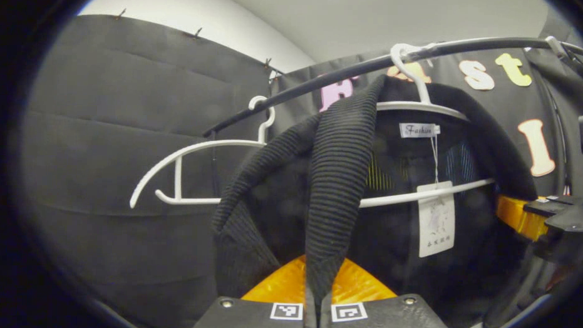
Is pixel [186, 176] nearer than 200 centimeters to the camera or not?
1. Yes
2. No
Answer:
1.
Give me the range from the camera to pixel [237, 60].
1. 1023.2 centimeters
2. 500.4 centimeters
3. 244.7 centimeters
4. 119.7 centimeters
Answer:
4.
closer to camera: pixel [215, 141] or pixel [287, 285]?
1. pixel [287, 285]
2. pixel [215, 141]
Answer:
1.
